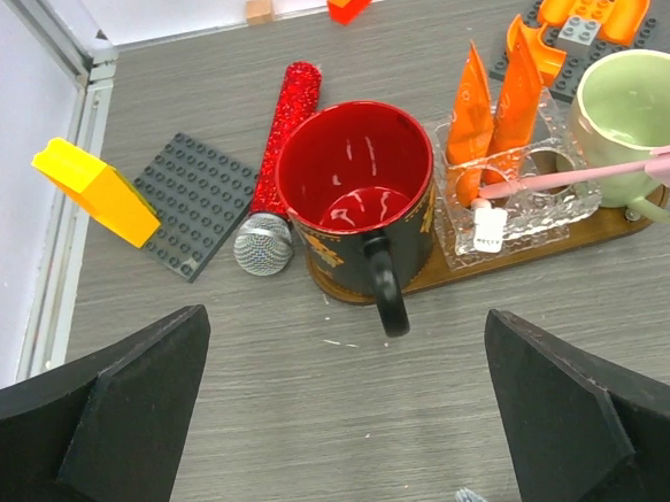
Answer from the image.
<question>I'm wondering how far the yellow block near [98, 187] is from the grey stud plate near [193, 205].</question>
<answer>9.9 cm</answer>
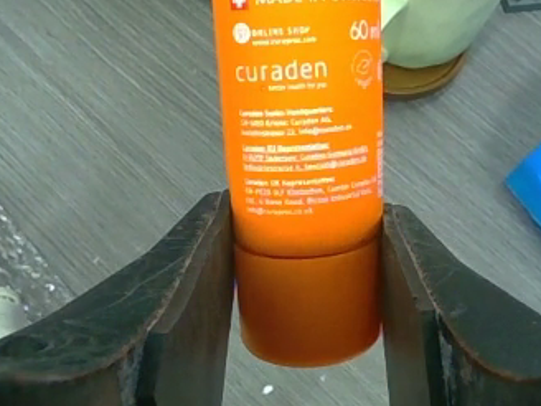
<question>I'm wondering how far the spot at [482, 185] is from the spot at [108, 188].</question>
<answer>22.0 cm</answer>
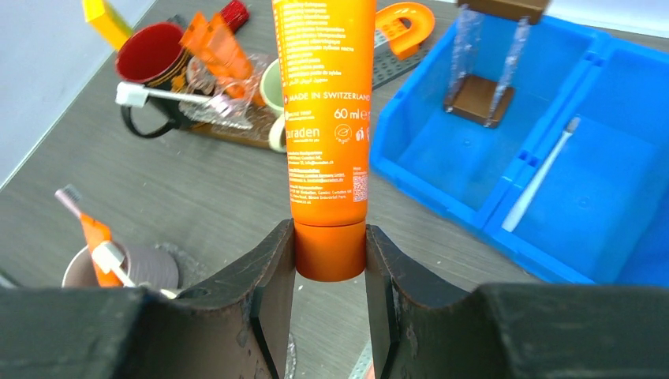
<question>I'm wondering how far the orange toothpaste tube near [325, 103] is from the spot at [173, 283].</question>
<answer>42.4 cm</answer>
